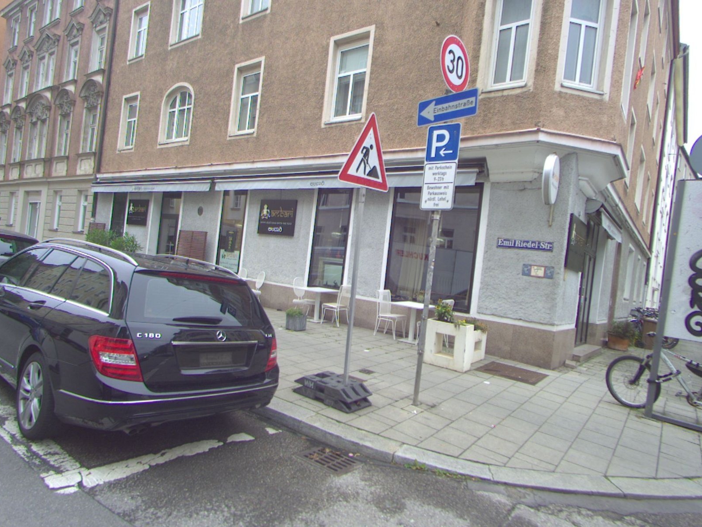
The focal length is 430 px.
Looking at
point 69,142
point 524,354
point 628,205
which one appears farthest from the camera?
point 69,142

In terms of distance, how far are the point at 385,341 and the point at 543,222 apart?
11.7 feet

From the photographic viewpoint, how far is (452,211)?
15.9ft

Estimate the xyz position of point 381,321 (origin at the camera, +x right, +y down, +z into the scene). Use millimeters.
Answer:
(623, 1161, 8920)

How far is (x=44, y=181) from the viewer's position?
21728mm

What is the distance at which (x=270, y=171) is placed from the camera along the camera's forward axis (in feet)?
39.5

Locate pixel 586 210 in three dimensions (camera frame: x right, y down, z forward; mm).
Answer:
(4668, -1000, 8471)

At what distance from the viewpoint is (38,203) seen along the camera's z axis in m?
22.6

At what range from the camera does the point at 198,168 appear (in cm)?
1385

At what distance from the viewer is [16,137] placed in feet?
82.3

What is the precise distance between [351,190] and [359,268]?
197 cm

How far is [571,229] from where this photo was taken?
7460mm

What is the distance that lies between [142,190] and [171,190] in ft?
6.44

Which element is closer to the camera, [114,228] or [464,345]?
[464,345]

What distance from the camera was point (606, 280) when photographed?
1144 centimetres

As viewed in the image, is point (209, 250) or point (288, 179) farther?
point (209, 250)

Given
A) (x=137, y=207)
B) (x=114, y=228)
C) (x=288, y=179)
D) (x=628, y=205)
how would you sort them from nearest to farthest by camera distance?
(x=288, y=179) → (x=628, y=205) → (x=137, y=207) → (x=114, y=228)

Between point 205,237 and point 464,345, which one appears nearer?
point 464,345

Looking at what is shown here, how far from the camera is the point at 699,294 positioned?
5178 mm

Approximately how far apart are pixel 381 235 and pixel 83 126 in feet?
55.4

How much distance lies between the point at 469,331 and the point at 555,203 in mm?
2757

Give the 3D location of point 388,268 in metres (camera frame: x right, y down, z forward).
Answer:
(0.83, 0.12, 9.52)

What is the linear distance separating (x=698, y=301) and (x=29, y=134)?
28792mm
